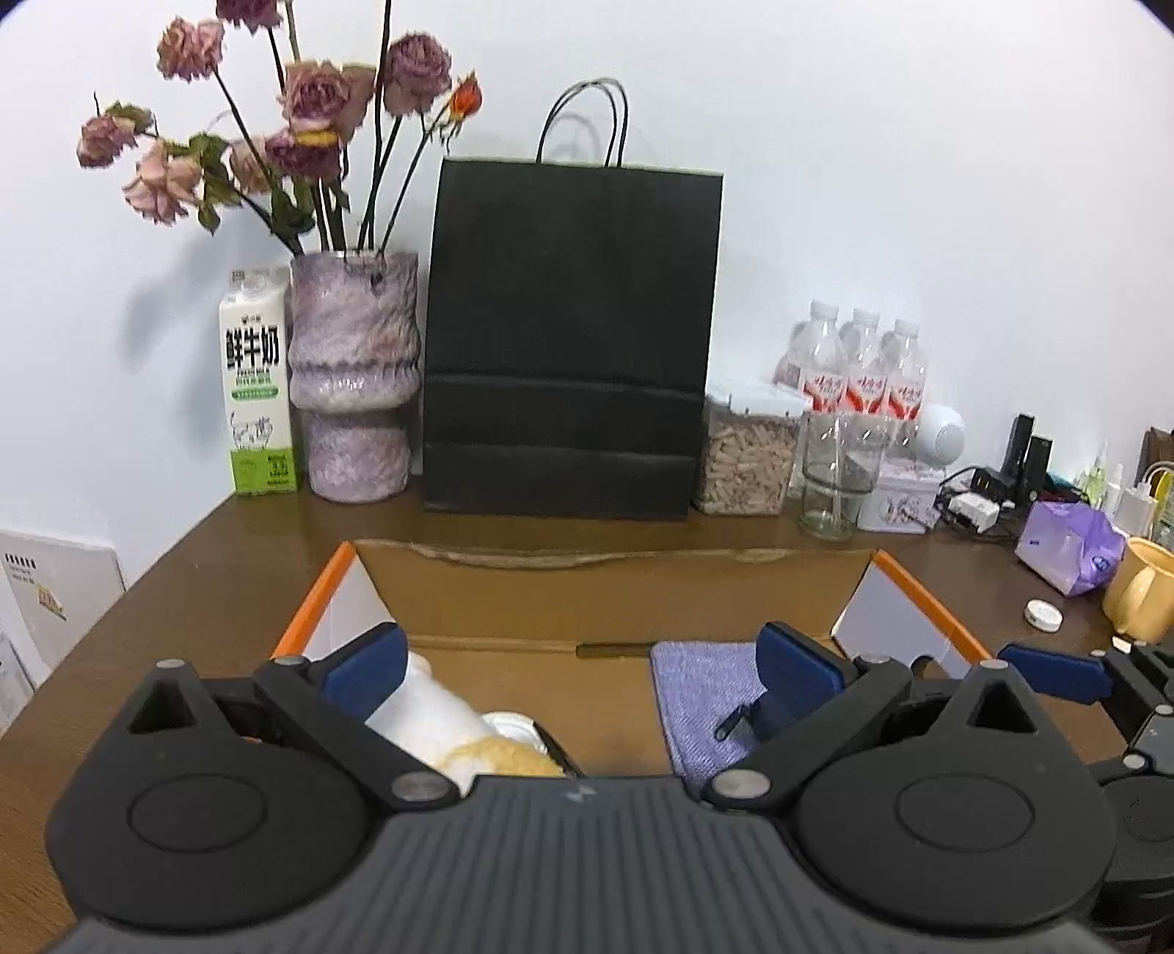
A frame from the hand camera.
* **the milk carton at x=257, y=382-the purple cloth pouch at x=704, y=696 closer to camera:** purple cloth pouch
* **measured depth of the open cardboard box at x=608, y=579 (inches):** 12
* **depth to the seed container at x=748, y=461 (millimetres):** 524
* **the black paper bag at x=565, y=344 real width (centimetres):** 25
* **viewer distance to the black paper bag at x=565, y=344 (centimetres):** 47
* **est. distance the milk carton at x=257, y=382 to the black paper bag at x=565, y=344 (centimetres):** 31
